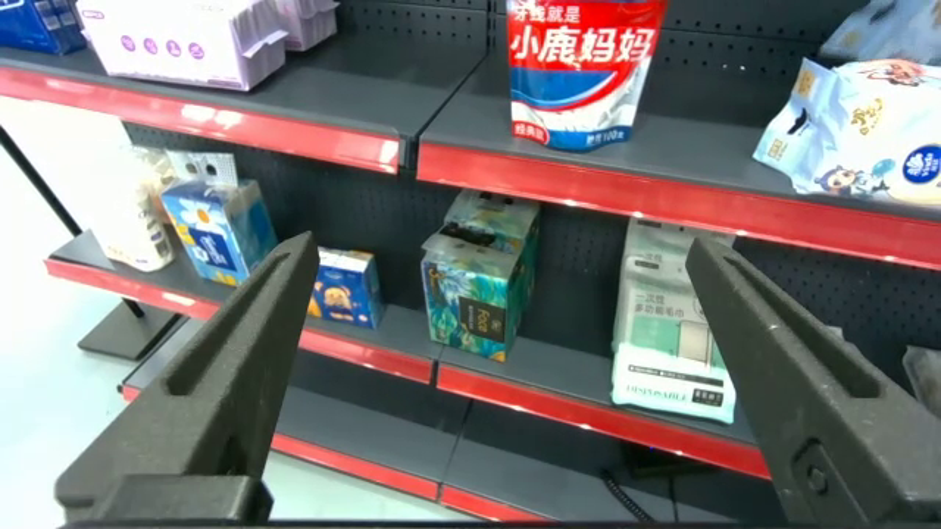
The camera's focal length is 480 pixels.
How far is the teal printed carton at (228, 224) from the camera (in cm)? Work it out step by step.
Actual size ≈ 14.5 cm
Edge pixels: (185, 244), (265, 209)
Size in the image = √((265 − 185)² + (244 − 209)²) = 87 px
Depth = focal length × actual size / size in the image = 480 × 14.5 / 87 = 80.0 cm
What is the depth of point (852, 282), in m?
0.761
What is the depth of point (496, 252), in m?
0.671
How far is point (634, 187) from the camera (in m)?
0.465
